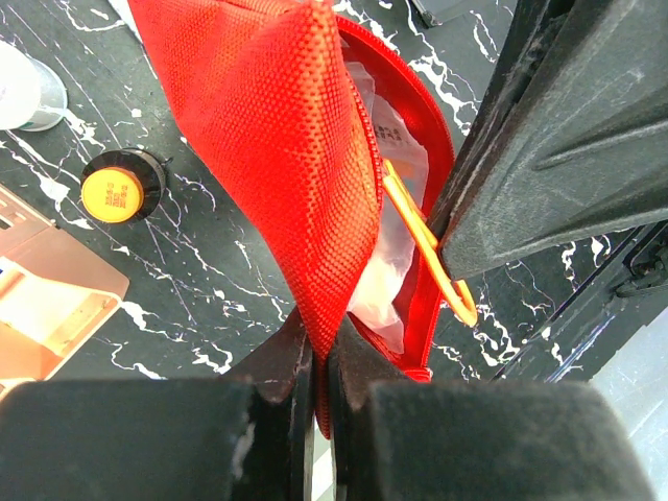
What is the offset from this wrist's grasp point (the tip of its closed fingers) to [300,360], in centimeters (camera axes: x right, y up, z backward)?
(-0.4, -0.4, 6.2)

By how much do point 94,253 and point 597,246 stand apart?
1.684 feet

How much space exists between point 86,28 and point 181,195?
0.125 meters

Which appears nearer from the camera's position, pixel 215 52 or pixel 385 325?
pixel 215 52

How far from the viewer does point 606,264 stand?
48.0cm

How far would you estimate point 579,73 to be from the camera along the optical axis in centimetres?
9.0

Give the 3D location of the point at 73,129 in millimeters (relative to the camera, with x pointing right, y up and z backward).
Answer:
(-177, 87, -284)

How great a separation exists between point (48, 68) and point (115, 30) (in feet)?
0.164

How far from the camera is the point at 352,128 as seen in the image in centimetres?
8.0

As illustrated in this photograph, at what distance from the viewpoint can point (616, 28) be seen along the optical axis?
0.283 feet

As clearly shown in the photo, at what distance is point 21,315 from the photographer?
0.998 ft

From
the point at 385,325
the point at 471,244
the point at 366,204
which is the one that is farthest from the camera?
the point at 385,325

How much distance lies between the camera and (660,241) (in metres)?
0.487

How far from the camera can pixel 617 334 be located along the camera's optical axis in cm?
51.9

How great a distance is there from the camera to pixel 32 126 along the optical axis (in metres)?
0.256

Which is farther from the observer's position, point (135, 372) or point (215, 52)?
point (135, 372)

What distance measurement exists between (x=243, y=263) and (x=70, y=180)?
141 millimetres

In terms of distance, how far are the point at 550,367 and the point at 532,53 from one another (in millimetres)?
494

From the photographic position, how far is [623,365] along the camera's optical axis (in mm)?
541

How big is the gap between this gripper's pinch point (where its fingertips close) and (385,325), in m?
0.042

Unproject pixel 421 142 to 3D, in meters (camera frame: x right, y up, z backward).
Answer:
(0.035, 0.040, -0.149)

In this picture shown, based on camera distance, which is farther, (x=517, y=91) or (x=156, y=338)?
(x=156, y=338)

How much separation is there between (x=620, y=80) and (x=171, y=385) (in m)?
0.112

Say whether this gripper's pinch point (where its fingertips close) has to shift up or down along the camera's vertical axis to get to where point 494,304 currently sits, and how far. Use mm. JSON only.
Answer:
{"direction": "down", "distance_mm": 36}

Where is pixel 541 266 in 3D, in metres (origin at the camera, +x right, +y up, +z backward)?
(0.237, -0.015, -0.448)

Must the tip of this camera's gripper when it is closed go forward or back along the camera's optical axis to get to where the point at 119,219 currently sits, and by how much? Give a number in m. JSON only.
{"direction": "forward", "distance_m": 0.069}

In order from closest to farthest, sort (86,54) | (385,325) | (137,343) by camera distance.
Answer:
(385,325)
(86,54)
(137,343)
